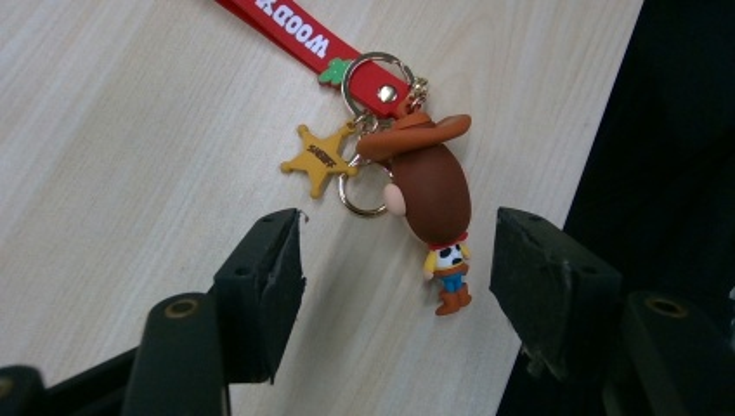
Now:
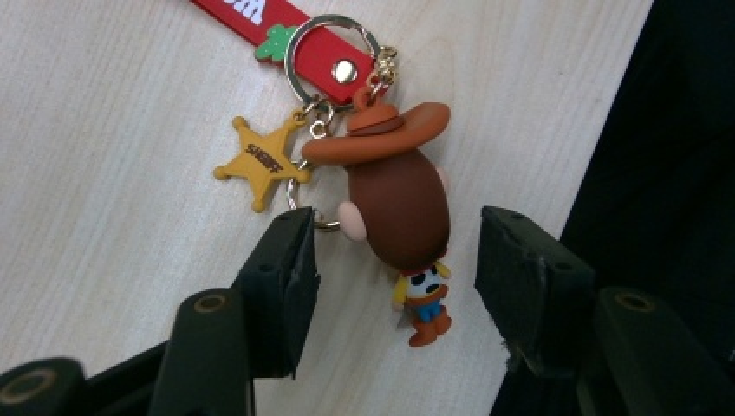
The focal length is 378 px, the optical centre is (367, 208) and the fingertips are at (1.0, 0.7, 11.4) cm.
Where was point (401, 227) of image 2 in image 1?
[433, 204]
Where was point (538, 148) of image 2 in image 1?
[540, 159]
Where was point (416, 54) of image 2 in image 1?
[441, 85]
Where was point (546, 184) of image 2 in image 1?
[548, 189]
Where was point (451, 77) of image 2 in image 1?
[469, 102]
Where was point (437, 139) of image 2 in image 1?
[461, 140]
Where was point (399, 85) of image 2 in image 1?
[428, 107]
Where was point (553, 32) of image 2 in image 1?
[548, 72]
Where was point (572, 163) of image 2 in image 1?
[568, 173]
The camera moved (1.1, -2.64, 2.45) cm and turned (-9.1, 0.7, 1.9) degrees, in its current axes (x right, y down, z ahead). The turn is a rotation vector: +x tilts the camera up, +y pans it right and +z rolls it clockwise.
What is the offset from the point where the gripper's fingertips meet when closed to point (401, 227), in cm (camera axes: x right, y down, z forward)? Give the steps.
Same point in image 1: (433, 204)
Lens distortion: small
Corrected for the turn = (433, 204) rotated by (9.1, -0.7, -1.9) degrees = (428, 141)
Shift in y = 141 − 227 = -86 px
Pixels from centre = 141 − 208 = -67 px
Depth = (focal length × move down − pixels from centre × move ahead) / shift = (378 × (-2.64) − (-67) × 2.45) / (-86) = (-997.92 − (-164.15)) / (-86) = -833.77 / (-86) = 9.7 cm
Right of the camera = (x − centre x) × depth / focal length = (401 − 367) × 9.7 / 378 = 0.9 cm
Down from the camera = (y − centre y) × depth / focal length = (227 − 208) × 9.7 / 378 = 0.5 cm
Offset = (right, down, depth) − fingertips = (0.9, 0.5, 9.7) − (1.0, 0.7, 11.4) = (-0.1, -0.2, -1.7) cm
Would closing now pinch that exact spot? yes
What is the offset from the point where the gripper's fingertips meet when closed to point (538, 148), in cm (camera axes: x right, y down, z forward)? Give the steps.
Same point in image 1: (540, 159)
Lens distortion: small
Corrected for the turn = (540, 159) rotated by (9.1, -0.7, -1.9) degrees = (538, 91)
Shift in y = 91 − 148 = -57 px
Pixels from centre = 91 − 208 = -117 px
Depth = (focal length × move down − pixels from centre × move ahead) / shift = (378 × (-2.64) − (-117) × 2.45) / (-57) = (-997.92 − (-286.65)) / (-57) = -711.27 / (-57) = 12.5 cm
Right of the camera = (x − centre x) × depth / focal length = (538 − 367) × 12.5 / 378 = 5.7 cm
Down from the camera = (y − centre y) × depth / focal length = (148 − 208) × 12.5 / 378 = -2.0 cm
Offset = (right, down, depth) − fingertips = (5.7, -2.0, 12.5) − (1.0, 0.7, 11.4) = (4.7, -2.7, 1.1) cm
Would closing now pinch that exact spot? no
